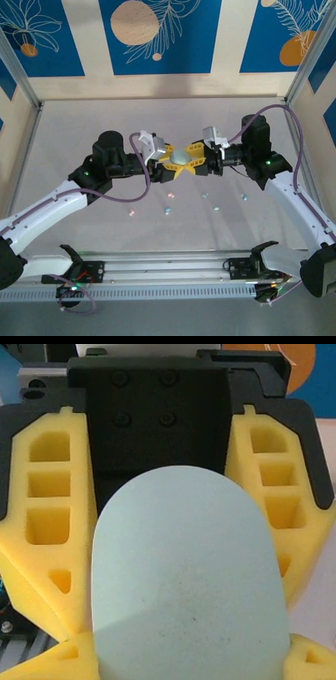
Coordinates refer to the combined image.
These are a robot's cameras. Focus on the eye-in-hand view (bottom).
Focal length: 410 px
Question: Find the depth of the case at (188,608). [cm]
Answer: 7.8

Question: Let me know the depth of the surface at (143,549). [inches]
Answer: 3.3

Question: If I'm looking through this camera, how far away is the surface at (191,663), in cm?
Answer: 7.5

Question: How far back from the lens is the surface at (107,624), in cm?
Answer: 7.8

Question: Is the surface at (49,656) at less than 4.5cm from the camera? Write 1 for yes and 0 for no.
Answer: 0

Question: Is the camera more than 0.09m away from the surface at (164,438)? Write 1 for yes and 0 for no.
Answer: 1

